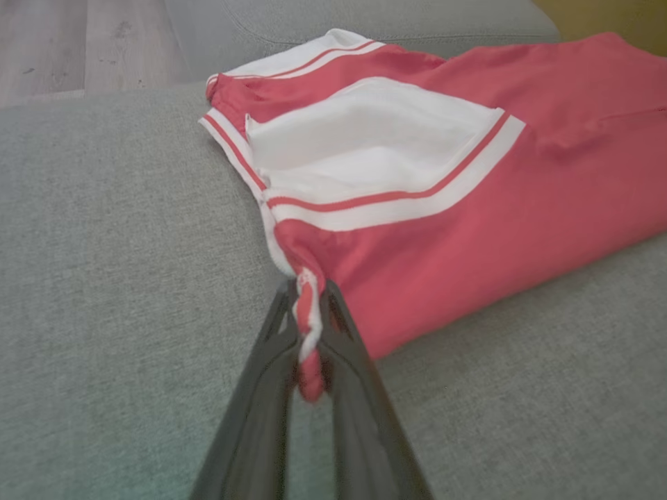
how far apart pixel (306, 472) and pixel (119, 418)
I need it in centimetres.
Approximately 6.1 centimetres.

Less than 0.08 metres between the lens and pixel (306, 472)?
no

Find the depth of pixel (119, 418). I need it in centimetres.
Roughly 9.8 centimetres from the viewpoint.

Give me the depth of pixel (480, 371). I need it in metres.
About 0.124 metres from the camera.

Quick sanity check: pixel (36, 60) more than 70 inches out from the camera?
no

